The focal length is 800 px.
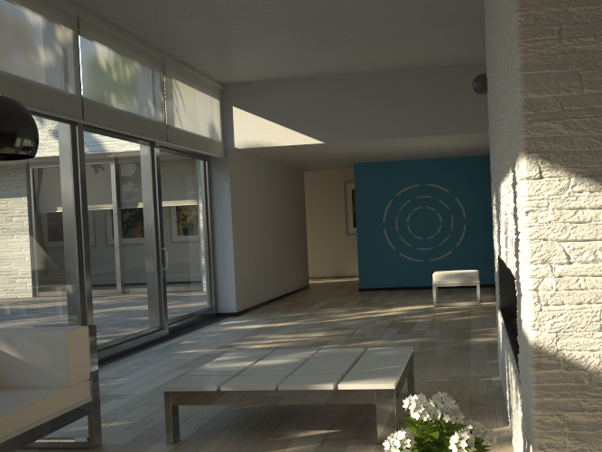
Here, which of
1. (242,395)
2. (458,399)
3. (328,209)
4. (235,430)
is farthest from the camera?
(328,209)

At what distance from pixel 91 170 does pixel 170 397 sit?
139 inches

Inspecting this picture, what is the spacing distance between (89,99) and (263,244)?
5.42 metres

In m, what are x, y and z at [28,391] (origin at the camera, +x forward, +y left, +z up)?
(3.95, 1.33, -0.81)

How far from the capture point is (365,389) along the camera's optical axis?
399 cm

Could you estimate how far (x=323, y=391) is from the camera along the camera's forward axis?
4.04 meters

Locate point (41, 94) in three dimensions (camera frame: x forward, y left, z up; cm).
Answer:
(616, 196, 99)

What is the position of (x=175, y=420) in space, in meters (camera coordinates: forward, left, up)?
(4.26, 0.67, -1.04)

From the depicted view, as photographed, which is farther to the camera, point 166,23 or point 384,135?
point 384,135

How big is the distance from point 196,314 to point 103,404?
4.59 metres

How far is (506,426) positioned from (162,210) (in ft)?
18.6

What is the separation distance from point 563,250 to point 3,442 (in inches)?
97.0

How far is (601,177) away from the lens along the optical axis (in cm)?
227

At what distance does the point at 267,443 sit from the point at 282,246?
911 centimetres

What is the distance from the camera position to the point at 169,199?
365 inches

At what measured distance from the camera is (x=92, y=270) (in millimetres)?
7158

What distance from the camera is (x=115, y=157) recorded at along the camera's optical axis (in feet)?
25.4

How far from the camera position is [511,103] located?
9.17 ft

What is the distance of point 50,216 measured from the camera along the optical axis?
633 centimetres

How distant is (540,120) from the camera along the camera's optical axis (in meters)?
2.32

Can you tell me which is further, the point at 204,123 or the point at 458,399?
the point at 204,123

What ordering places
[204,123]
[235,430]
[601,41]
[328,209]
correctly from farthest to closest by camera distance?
[328,209] → [204,123] → [235,430] → [601,41]

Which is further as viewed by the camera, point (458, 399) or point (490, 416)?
point (458, 399)
